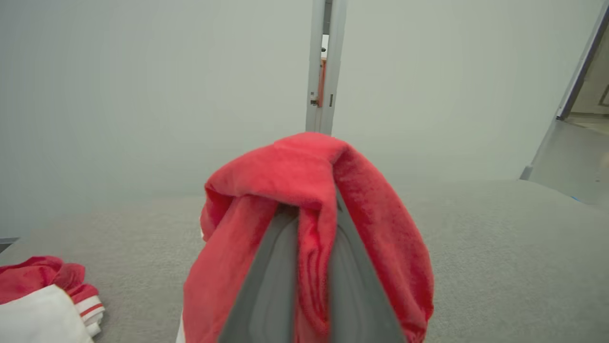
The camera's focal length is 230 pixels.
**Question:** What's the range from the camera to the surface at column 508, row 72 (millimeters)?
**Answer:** 723

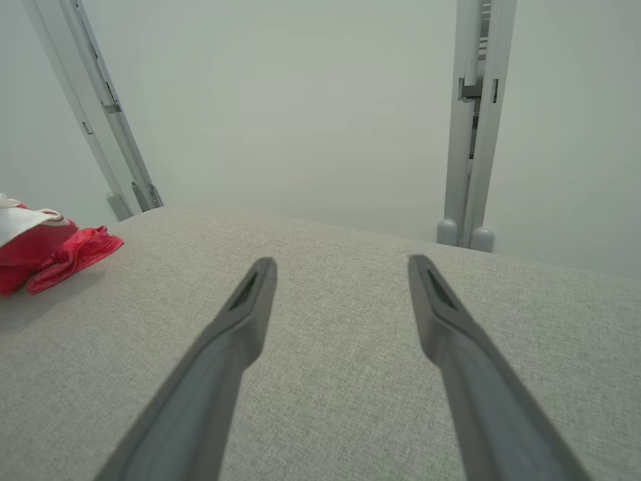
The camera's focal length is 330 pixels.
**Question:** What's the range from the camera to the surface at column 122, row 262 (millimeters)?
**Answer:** 428

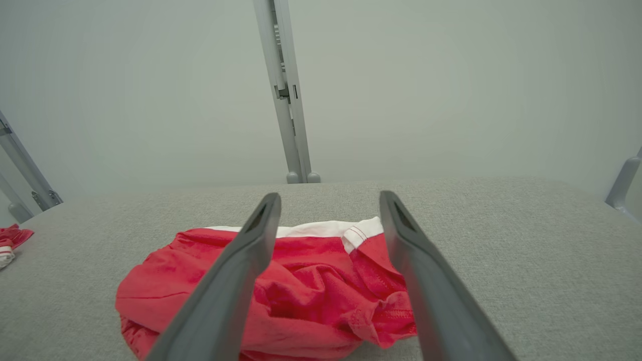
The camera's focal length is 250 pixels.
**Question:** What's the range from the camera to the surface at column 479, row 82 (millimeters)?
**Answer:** 589

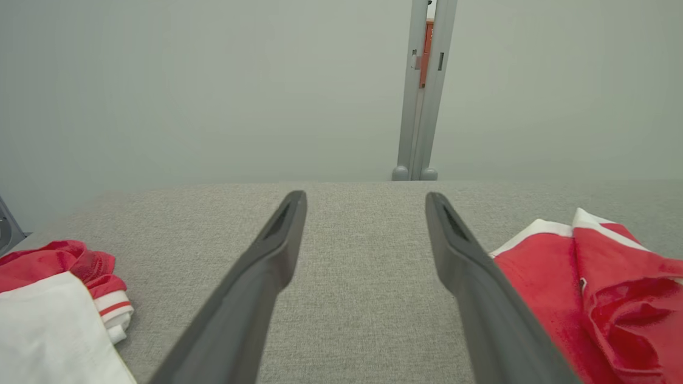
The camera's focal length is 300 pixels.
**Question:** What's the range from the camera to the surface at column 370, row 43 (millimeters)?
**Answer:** 576

